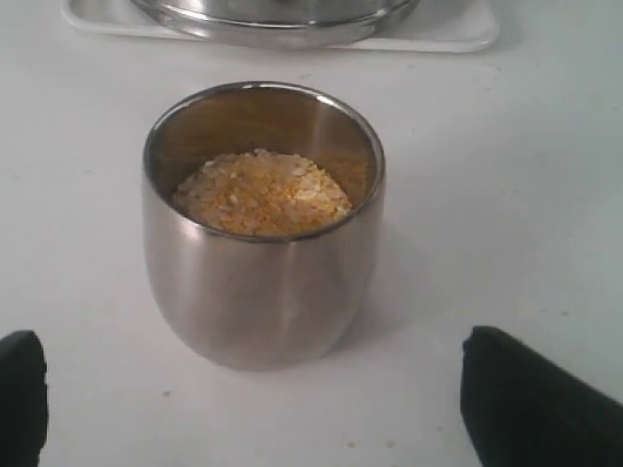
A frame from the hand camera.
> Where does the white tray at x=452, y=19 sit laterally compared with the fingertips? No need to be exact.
Best guess: 13 cm to the right.
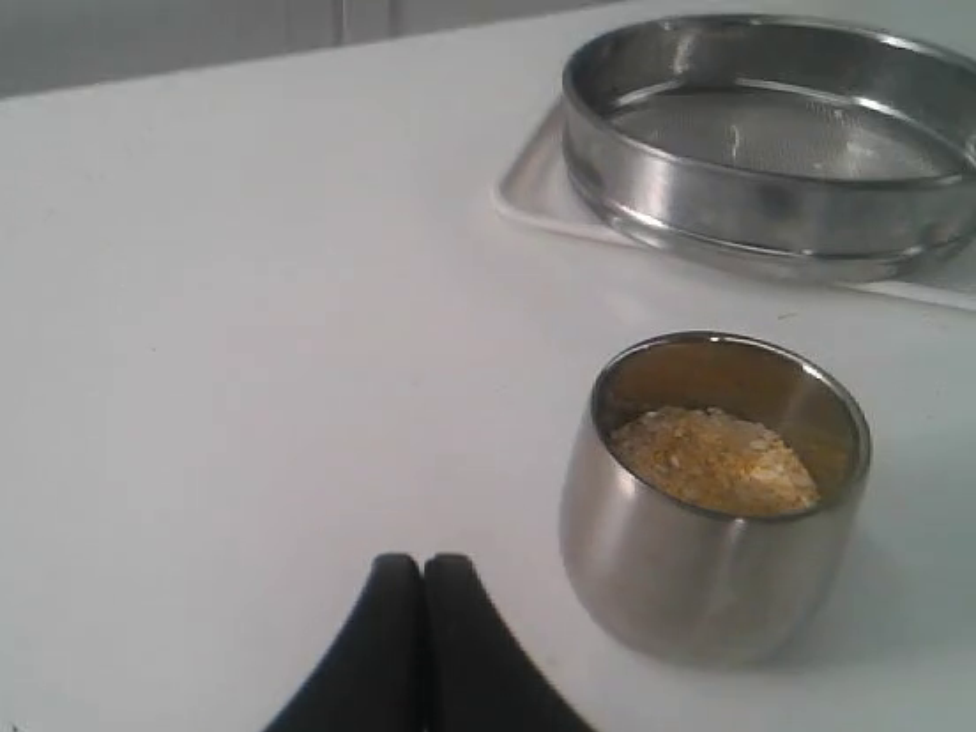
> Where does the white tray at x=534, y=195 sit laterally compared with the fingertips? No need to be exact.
Best guess: 6 cm to the right.
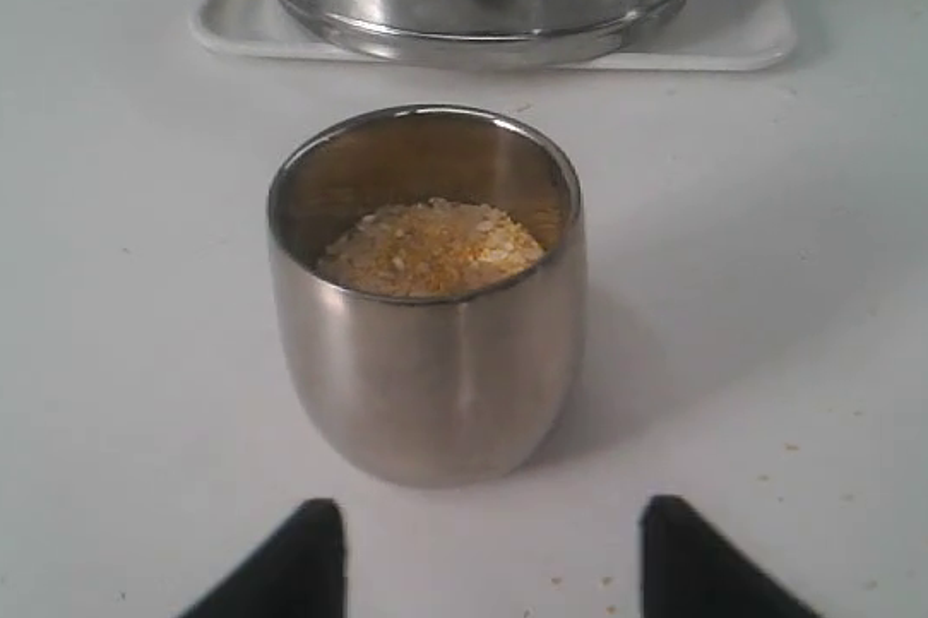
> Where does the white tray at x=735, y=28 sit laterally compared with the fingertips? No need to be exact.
Best guess: 11 cm to the right.
